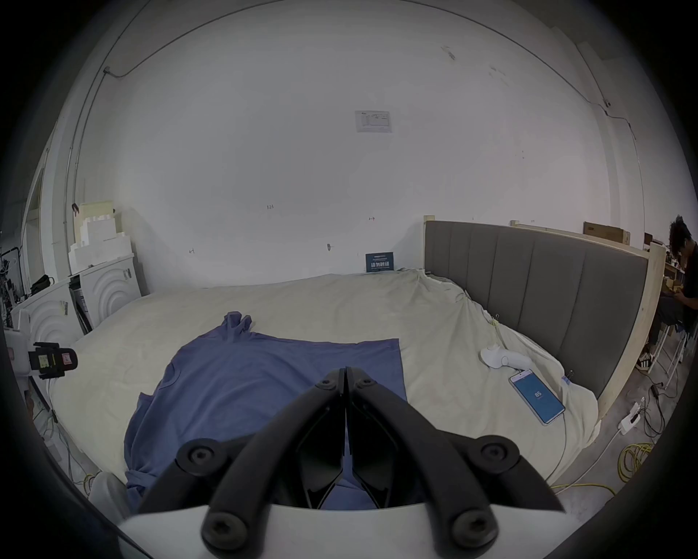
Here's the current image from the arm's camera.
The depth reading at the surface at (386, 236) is 125 centimetres.
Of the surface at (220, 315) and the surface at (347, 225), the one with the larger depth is the surface at (347, 225).
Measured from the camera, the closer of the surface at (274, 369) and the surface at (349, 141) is the surface at (274, 369).
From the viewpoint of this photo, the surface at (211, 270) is 122 centimetres away.
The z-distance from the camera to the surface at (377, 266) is 130 centimetres.
